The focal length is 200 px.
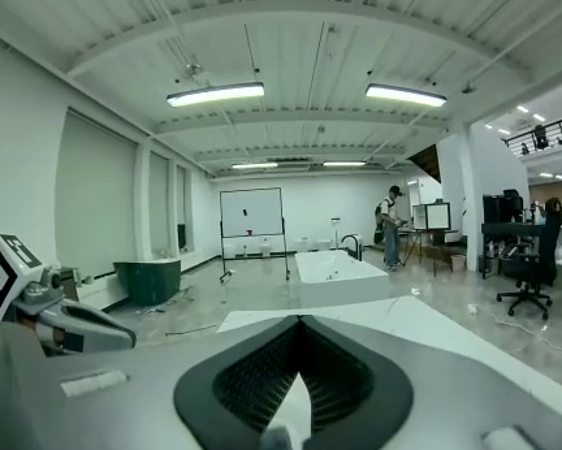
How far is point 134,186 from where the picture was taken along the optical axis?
10.298 feet

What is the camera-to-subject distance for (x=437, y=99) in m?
1.851

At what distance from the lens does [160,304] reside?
8.719 feet

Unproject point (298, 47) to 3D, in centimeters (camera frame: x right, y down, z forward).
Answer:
(14.0, -190.2, 167.2)

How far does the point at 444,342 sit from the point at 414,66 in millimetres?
2933

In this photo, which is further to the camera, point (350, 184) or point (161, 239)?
point (350, 184)

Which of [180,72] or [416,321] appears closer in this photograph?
[416,321]

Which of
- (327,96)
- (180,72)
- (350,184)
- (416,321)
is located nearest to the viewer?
(416,321)

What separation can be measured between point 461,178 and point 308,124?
3214 mm

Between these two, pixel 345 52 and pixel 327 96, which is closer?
pixel 345 52

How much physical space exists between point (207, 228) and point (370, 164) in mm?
4409

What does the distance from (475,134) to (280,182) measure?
4.222 meters

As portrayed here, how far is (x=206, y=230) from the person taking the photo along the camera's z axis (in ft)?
16.298

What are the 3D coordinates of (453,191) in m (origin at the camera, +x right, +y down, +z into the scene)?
(3.522, -0.683, 3.138)

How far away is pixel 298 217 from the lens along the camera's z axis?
15.080ft

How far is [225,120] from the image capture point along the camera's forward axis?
3073 mm

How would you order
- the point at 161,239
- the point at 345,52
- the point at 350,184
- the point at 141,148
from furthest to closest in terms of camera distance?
the point at 350,184, the point at 161,239, the point at 141,148, the point at 345,52

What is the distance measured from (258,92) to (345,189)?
10.382 feet

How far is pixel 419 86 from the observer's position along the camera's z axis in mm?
2062

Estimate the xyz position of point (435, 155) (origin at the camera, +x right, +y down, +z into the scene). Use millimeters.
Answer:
(3926, -1808, 4005)

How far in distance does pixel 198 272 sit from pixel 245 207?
6.619 ft

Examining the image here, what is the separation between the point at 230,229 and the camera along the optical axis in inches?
149.94

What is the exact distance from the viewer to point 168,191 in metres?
4.151
